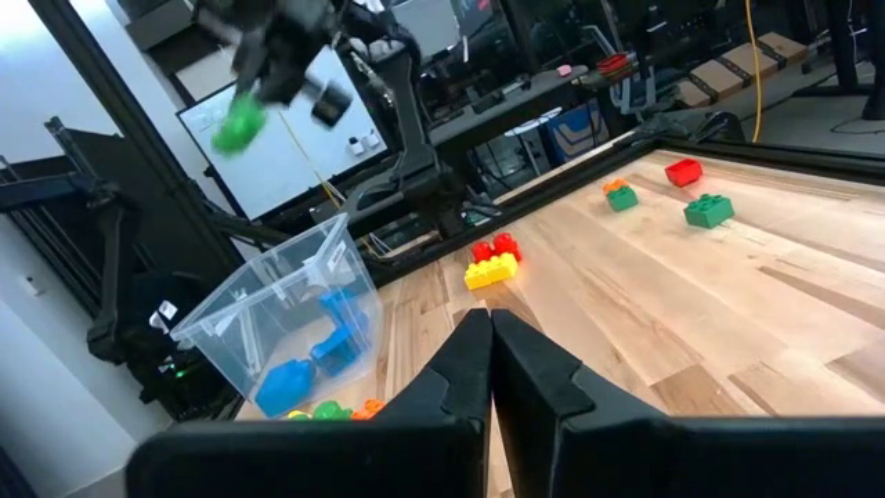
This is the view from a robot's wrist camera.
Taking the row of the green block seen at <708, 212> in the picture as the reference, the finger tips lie below it.
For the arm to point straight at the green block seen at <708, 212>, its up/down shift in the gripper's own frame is 2.7 inches down.
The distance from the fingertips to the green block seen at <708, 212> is 17.0 inches.
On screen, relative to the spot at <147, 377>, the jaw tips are higher.
